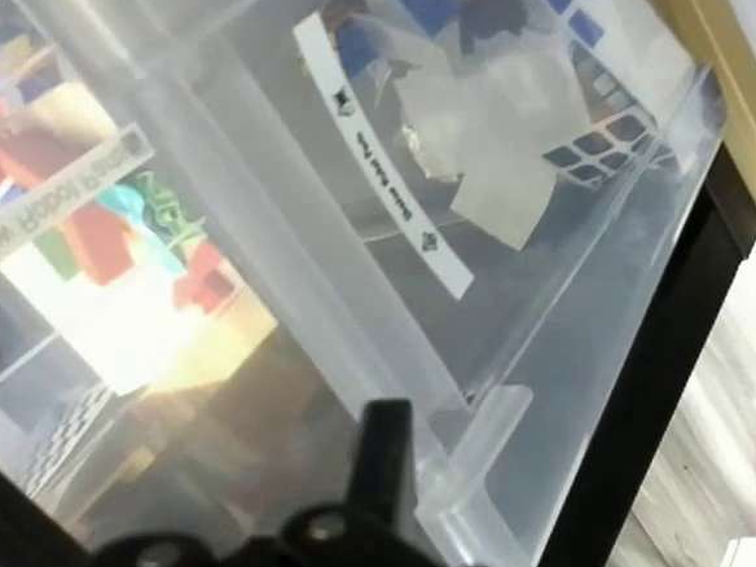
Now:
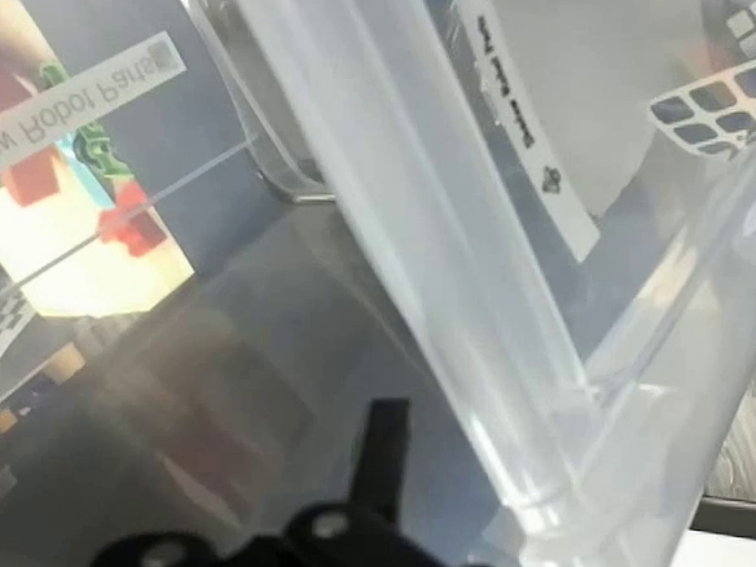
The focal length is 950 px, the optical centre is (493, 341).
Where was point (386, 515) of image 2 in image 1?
on the gripper
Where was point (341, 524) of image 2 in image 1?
on the gripper
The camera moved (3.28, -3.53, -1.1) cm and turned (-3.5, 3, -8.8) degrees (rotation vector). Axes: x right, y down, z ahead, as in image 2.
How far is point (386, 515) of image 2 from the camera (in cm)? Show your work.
Match in image 1: it moves with the camera, so can't triangulate
Depth by eye: about 12.4 cm
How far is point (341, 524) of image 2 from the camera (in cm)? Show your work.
Match in image 1: it moves with the camera, so can't triangulate
Depth by eye: about 11.5 cm
